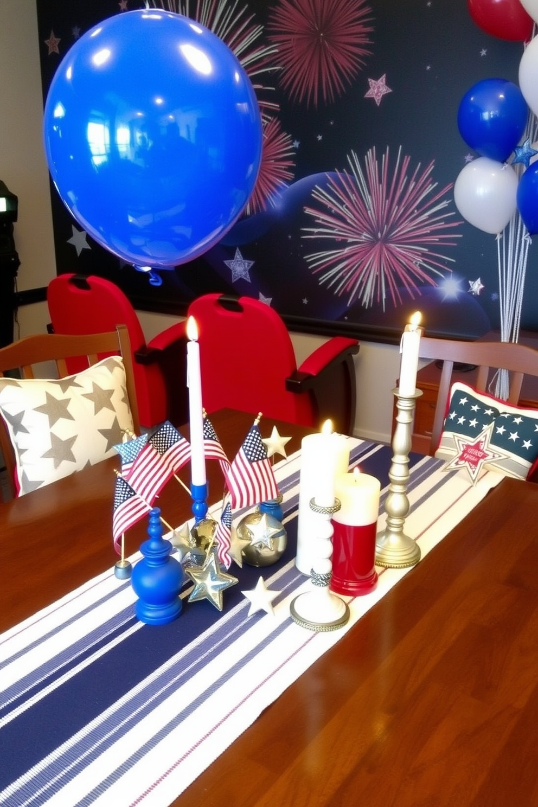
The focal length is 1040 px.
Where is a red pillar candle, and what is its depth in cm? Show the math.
Location: (356, 534)
Edge pixels: (352, 595), (357, 468)
Size in pixels = √((357 − 352)² + (595 − 468)²) = 127 px
Real size ≈ 14.9 cm
Distance from the camera = focal length × real size ÷ size in pixels = 1040 × 14.9 ÷ 127 = 122.0 cm
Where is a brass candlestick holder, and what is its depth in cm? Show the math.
Location: (397, 494)
Edge pixels: (394, 568), (398, 389)
Size in pixels = √((398 − 394)² + (568 − 389)²) = 179 px
Real size ≈ 22.4 cm
Distance from the camera = focal length × real size ÷ size in pixels = 1040 × 22.4 ÷ 179 = 130.1 cm
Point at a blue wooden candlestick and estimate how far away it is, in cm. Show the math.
Location: (157, 577)
Edge pixels: (155, 507), (158, 623)
Size in pixels = √((158 − 155)² + (623 − 507)²) = 116 px
Real size ≈ 13.2 cm
Distance from the camera = focal length × real size ÷ size in pixels = 1040 × 13.2 ÷ 116 = 118.3 cm
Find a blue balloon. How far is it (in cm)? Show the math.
Location: (152, 135)
Edge pixels: (135, 12), (170, 266)
Size in pixels = √((170 − 135)² + (266 − 12)²) = 256 px
Real size ≈ 29.4 cm
Distance from the camera = focal length × real size ÷ size in pixels = 1040 × 29.4 ÷ 256 = 119.4 cm
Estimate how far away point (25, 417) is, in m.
1.60
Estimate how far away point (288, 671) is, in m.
1.12
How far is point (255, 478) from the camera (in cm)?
124.1
